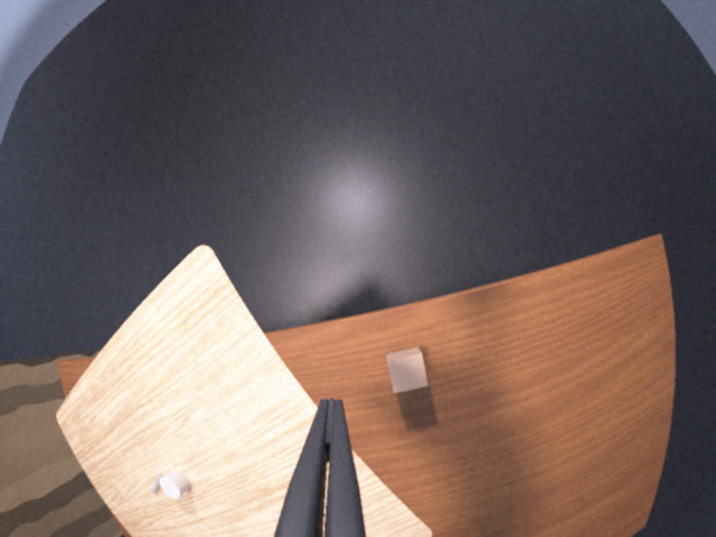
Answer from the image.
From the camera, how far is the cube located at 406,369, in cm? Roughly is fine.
Roughly 22 cm from the viewpoint.
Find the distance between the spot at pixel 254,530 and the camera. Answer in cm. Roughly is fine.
Close to 24 cm.
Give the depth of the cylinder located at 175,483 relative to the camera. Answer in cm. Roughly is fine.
Around 24 cm.
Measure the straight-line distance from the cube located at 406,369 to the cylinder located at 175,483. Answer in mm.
Roughly 310 mm in a straight line.
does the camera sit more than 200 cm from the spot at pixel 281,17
No
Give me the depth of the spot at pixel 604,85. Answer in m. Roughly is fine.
Around 1.00 m.
